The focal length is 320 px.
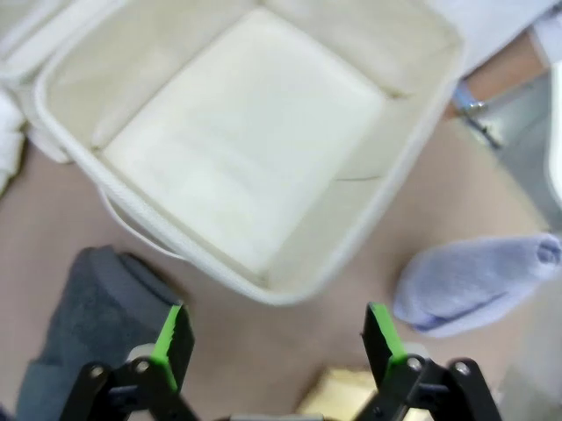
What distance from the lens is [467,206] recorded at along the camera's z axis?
13.84 inches

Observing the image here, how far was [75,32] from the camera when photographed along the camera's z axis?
276 mm

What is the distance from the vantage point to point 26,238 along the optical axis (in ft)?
0.792

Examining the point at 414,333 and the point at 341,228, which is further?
the point at 414,333

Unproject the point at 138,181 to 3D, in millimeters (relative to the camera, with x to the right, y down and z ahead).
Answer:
(-132, -34, 273)

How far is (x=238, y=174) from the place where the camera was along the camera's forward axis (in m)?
0.293

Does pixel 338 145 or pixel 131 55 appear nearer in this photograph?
pixel 131 55

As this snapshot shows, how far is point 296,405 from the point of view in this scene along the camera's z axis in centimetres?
27.4

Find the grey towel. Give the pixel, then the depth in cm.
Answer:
(88, 324), 18.1 cm

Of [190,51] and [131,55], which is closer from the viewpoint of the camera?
[131,55]

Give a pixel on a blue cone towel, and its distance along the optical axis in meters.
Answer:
[474, 281], 0.191 meters

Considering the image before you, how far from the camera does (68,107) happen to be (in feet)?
0.586

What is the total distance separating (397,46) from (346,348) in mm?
307

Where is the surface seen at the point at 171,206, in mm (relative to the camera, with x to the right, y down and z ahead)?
(-99, -10, 276)

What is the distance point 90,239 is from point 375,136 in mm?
292

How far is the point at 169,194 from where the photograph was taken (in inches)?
10.91

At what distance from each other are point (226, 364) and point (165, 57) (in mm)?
289

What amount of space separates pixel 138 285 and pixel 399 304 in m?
0.239

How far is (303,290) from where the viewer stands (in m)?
0.158
